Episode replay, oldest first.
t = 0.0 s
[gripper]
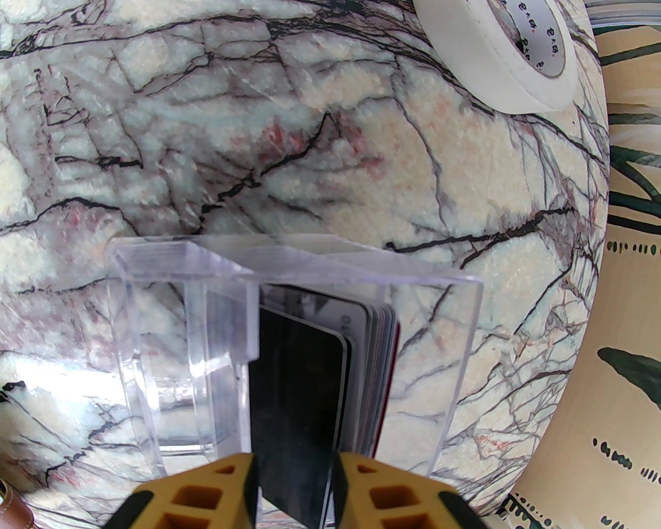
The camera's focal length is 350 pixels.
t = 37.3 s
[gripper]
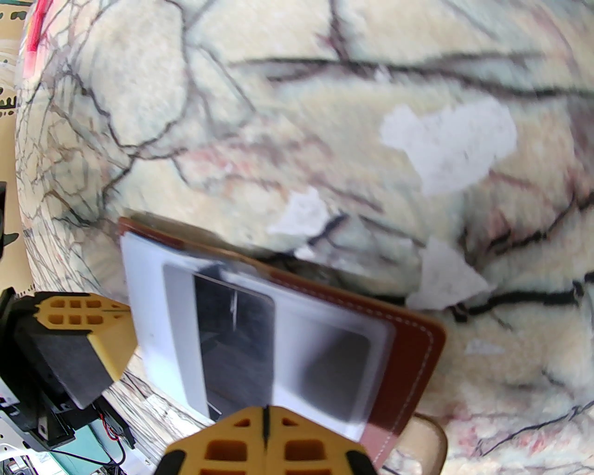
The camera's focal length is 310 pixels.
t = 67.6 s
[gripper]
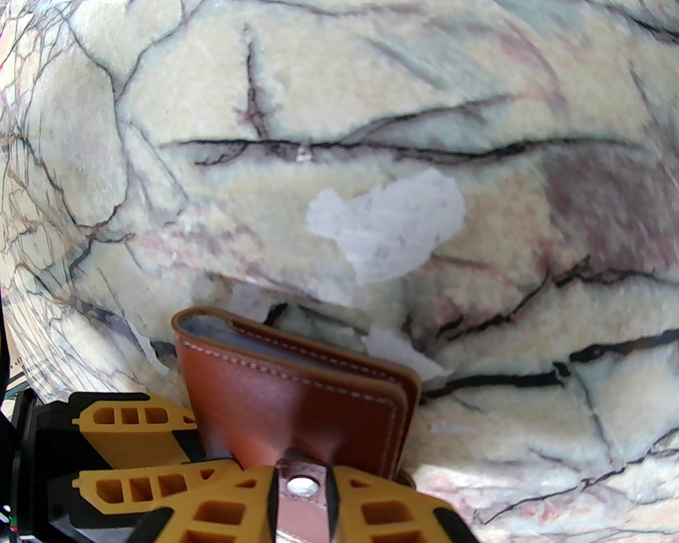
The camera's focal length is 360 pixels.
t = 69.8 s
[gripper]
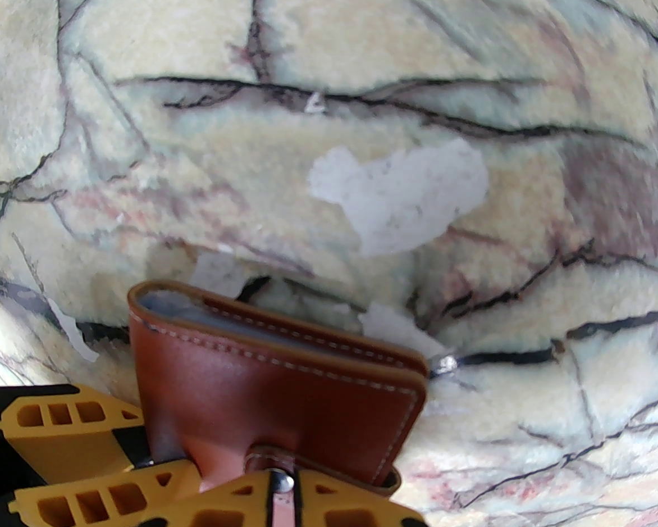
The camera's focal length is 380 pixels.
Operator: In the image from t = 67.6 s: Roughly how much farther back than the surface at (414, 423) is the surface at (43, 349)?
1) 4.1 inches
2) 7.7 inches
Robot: 2)
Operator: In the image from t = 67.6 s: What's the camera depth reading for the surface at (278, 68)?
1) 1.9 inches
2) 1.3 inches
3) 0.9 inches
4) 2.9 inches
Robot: 4)
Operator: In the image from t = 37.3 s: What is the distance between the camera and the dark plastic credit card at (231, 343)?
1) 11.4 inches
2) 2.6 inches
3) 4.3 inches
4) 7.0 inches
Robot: 3)
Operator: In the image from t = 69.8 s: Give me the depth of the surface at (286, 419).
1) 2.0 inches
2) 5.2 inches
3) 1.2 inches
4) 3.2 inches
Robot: 4)
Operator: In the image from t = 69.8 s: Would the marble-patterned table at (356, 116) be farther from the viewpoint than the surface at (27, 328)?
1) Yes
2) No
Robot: 2)
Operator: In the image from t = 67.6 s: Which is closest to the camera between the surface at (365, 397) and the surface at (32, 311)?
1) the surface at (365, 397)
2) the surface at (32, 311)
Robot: 1)
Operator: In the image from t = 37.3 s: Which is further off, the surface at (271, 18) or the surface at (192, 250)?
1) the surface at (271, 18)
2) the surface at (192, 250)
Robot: 2)
